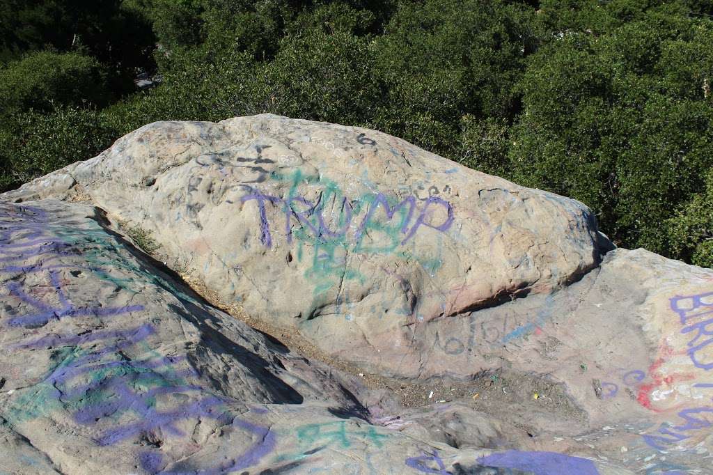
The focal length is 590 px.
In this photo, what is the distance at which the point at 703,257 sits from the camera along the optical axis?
10.2 metres

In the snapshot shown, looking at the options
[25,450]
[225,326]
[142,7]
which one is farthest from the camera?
[142,7]

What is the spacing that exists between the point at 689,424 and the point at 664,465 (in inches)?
37.6

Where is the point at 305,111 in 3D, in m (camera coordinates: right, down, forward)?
(-1.19, -2.95, 13.71)

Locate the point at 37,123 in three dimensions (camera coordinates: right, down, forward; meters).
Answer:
(-7.86, -2.81, 14.51)

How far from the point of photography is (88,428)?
4.29 metres

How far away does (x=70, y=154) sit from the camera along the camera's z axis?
45.1 ft

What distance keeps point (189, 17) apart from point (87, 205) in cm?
2157

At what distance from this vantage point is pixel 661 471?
16.4 feet

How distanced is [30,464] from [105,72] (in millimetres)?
24525

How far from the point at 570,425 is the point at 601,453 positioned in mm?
582

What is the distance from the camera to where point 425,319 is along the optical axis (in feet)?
23.2

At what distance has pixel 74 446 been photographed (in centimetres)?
414

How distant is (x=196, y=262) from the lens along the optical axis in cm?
741

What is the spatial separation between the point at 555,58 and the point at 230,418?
13833 millimetres

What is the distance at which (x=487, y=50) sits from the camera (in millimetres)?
20344

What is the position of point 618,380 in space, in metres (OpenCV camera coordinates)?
(2.92, 1.60, 6.55)

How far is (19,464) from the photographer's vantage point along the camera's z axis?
3906 mm

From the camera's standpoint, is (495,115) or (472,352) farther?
(495,115)

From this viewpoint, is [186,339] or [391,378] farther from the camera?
[391,378]

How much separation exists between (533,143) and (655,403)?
8.15 meters

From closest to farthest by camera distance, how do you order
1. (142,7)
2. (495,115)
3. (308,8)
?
(495,115) < (308,8) < (142,7)

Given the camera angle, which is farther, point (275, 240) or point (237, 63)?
point (237, 63)
